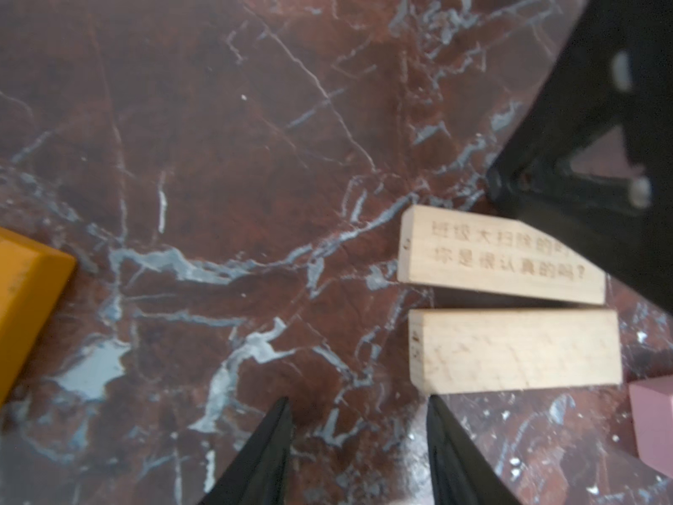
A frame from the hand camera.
- camera depth of the plain tan block at (x=515, y=349) (centimeters): 9
- viewer distance to the engraved tan block at (x=499, y=262) (centimeters): 9
- d(the engraved tan block at (x=499, y=262), the plain tan block at (x=515, y=349)) (centimeters): 3
- estimated depth of pixel (x=64, y=105) (centimeters): 10
- pixel (x=565, y=345) distance to camera (centimeters): 9
- range to pixel (x=570, y=261) (centimeters): 10
- pixel (x=356, y=315) to pixel (x=239, y=19) dist (centimeters): 12
- pixel (x=356, y=315) depth value (centimeters): 10
